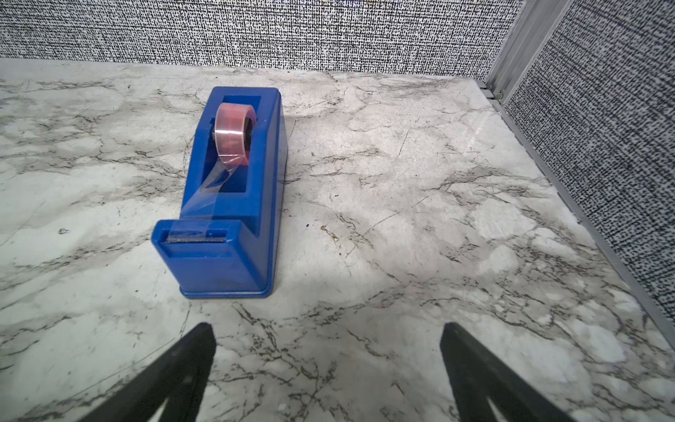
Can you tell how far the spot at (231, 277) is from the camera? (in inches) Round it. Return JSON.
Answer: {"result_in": 6}
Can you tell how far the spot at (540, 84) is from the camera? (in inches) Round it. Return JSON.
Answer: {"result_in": 14}
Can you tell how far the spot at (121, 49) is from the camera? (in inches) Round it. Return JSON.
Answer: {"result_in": 15}
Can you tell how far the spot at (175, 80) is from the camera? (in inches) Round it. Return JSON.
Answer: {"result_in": 14}
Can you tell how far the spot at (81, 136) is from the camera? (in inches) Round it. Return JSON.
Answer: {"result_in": 10}
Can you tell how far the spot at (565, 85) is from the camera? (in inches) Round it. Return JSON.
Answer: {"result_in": 13}
